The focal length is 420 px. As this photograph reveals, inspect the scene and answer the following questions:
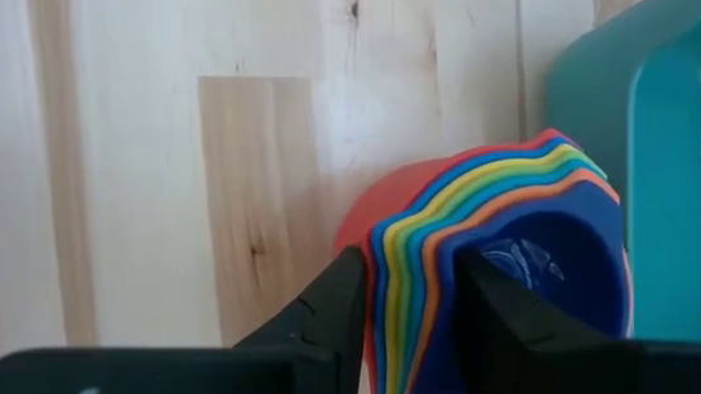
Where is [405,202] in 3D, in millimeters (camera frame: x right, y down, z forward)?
(14, 1, 104)

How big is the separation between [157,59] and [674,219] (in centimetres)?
21.9

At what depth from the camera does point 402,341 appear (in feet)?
0.305

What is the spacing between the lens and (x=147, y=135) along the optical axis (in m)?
0.124

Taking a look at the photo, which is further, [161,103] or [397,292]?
[161,103]

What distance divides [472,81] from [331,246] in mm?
81

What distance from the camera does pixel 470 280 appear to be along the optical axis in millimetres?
83

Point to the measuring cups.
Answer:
(498, 269)

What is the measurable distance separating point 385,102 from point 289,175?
0.043 meters

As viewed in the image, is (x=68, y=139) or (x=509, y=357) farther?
(x=68, y=139)

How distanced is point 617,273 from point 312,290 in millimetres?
79

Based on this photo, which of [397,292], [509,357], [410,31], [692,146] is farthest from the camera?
[692,146]

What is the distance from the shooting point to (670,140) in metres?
0.179

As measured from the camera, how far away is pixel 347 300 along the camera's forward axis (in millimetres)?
74

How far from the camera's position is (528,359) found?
0.060 metres

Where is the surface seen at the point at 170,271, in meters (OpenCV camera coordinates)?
(-0.055, 0.023, 0.128)

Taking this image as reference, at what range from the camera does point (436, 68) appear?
0.150 m

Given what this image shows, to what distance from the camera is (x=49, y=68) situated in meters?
0.117
